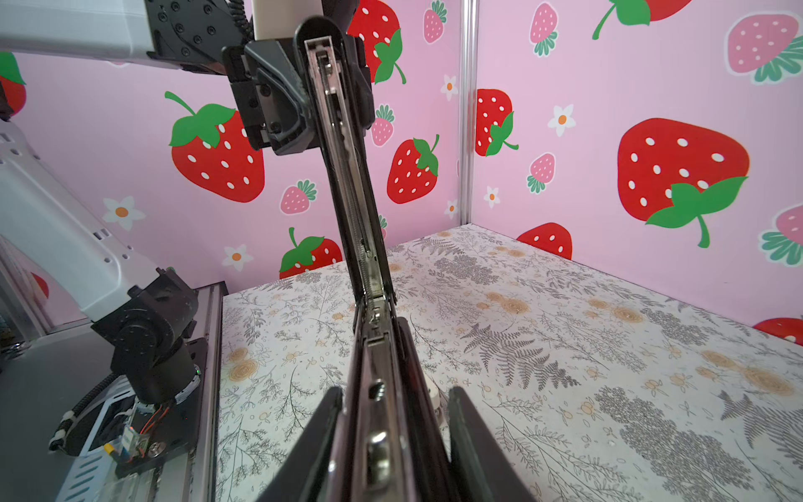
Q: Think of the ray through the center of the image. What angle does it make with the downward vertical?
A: 66°
